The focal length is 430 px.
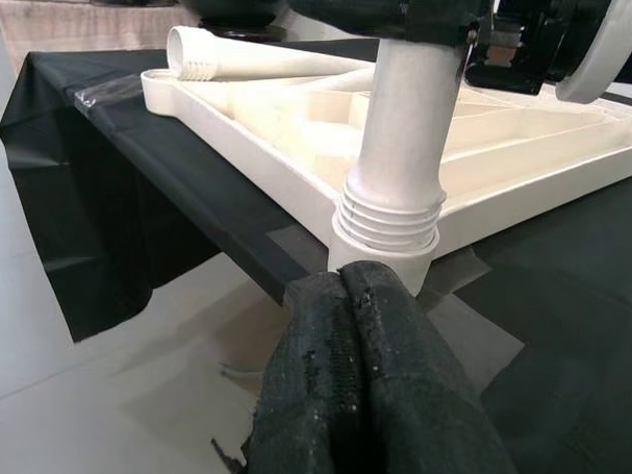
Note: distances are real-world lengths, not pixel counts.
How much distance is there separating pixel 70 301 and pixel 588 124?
0.799 meters

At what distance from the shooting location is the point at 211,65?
0.375 meters

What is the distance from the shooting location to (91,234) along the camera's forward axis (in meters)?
0.708

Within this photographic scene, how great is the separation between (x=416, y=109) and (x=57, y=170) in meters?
0.655

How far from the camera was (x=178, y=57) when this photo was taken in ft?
1.212

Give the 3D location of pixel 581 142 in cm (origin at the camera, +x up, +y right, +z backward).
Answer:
(8.2, 22.9, -36.5)

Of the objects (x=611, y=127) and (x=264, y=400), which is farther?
(x=611, y=127)

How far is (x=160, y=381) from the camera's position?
917 mm

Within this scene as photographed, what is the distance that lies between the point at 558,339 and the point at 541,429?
0.060 meters

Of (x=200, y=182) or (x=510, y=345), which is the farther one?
(x=200, y=182)

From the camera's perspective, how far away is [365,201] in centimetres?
17.7

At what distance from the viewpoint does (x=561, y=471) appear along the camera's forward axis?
158 mm

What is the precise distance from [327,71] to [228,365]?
718 millimetres

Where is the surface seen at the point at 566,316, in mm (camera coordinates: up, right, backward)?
(-43, 136, -229)

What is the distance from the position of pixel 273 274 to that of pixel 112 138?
0.807ft

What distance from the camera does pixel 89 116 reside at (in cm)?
40.9

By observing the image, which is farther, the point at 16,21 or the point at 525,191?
the point at 16,21

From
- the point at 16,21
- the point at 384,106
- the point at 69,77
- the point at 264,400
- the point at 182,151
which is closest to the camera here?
the point at 264,400

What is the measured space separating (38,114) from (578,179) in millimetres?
669

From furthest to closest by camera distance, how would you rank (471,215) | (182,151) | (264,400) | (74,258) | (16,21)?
(16,21) → (74,258) → (182,151) → (471,215) → (264,400)

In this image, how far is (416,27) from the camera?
0.438 feet

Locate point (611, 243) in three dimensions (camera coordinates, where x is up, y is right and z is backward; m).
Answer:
(-0.004, 0.207, -0.296)

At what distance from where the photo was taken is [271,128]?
33.7 centimetres
